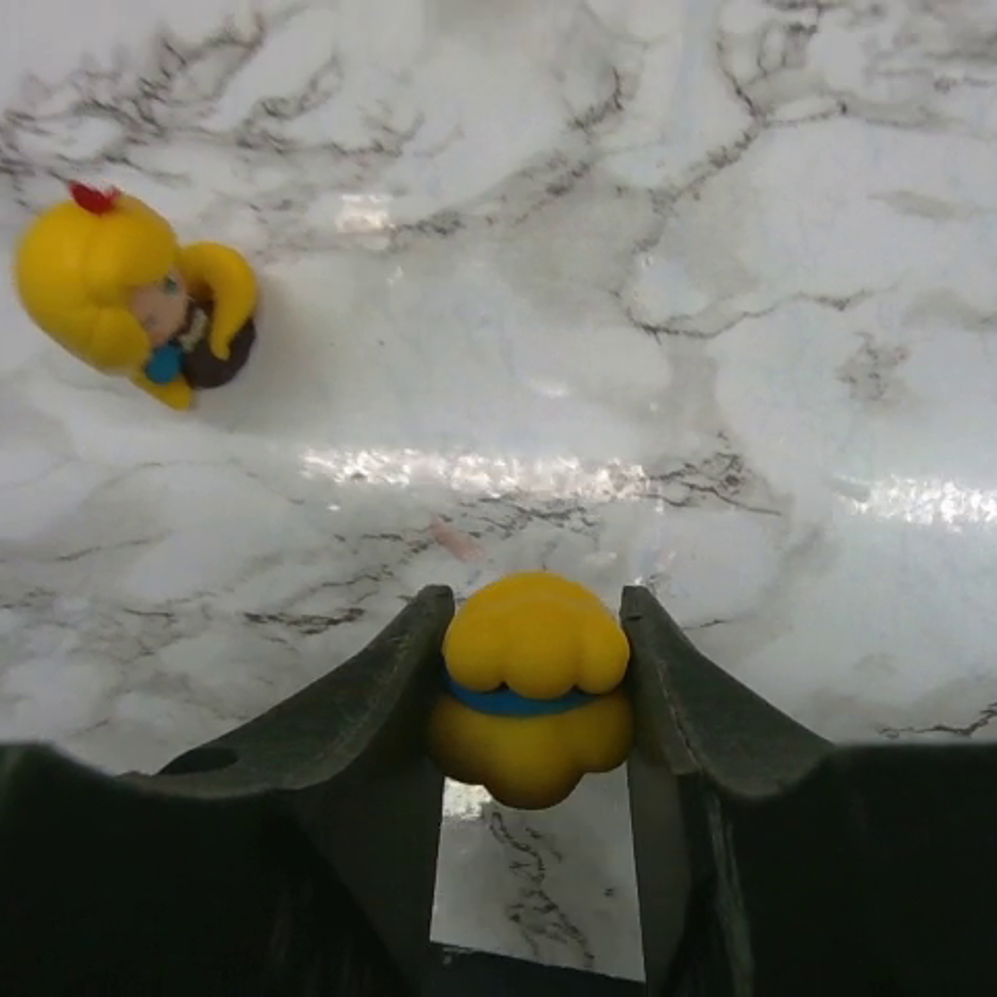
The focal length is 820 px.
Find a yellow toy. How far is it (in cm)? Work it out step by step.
Pixel: (154, 310)
Edge pixels: (23, 235), (247, 352)
Size in pixels = sqrt((247 - 23)**2 + (352 - 235)**2) = 253 px
Actual size ~ 5.4 cm
Depth = focal length * actual size / size in pixels = 820 * 5.4 / 253 = 17.5 cm
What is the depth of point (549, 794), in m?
0.110
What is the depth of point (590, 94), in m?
0.208
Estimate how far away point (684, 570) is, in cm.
18.8
